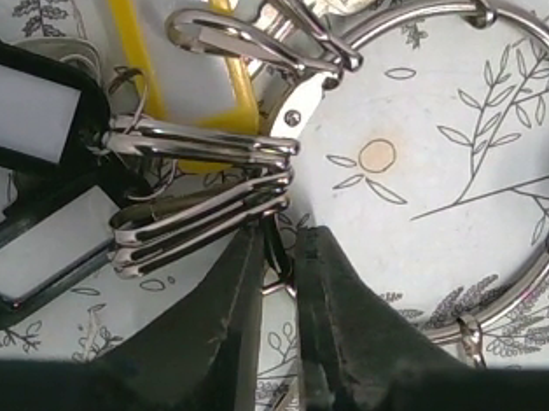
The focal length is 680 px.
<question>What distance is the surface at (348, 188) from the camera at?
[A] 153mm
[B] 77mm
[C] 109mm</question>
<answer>A</answer>
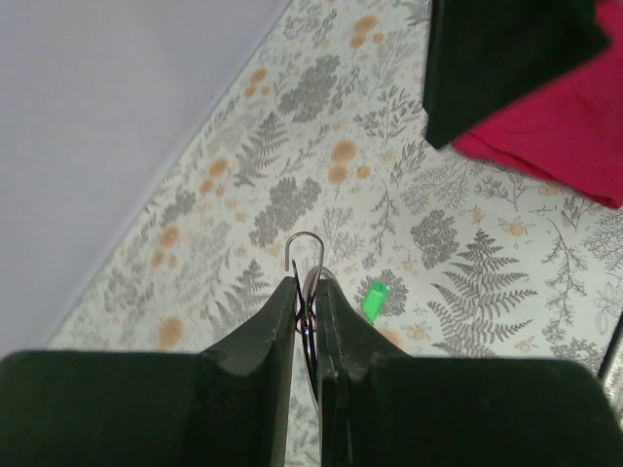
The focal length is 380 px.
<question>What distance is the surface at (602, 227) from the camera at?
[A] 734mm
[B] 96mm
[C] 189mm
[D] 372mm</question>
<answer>D</answer>
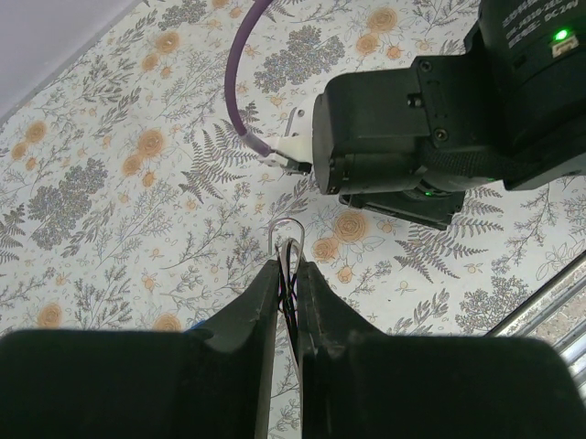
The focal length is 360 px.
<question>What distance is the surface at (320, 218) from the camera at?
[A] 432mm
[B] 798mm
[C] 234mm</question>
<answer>A</answer>
